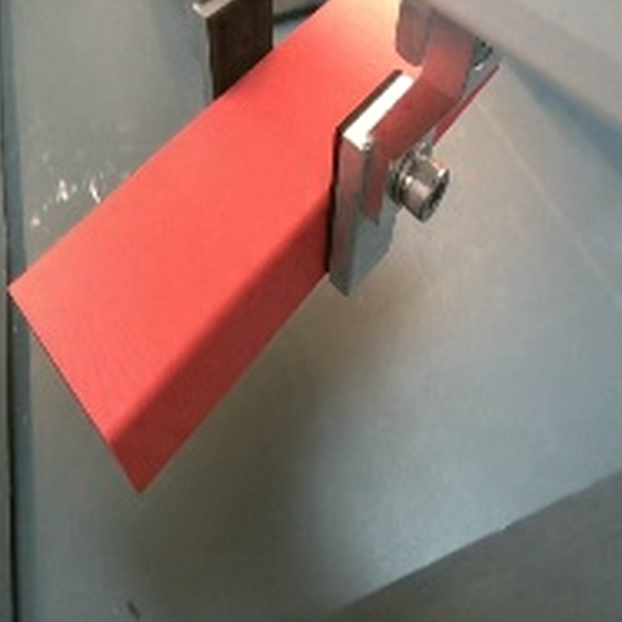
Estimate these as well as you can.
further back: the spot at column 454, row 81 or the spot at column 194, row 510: The spot at column 194, row 510
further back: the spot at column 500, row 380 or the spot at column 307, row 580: The spot at column 500, row 380
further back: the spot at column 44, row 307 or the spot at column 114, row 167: The spot at column 114, row 167
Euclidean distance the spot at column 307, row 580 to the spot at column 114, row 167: 6.9 in
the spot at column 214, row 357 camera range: 4.7 in
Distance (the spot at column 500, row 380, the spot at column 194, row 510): 4.9 in
